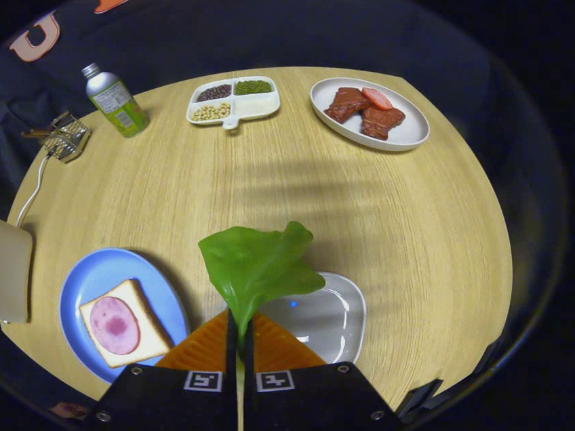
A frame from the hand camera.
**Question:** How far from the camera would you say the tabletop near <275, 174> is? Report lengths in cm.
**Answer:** 26.8 cm.

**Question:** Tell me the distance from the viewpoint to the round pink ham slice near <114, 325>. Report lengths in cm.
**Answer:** 15.7 cm.

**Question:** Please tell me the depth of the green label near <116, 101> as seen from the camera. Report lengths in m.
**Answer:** 0.237 m.

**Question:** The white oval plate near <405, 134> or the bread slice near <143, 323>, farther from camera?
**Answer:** The white oval plate.

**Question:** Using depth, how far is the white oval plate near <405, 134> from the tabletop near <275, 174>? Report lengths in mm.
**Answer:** 219 mm.

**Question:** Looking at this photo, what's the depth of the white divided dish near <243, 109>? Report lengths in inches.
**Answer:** 12.4 in.

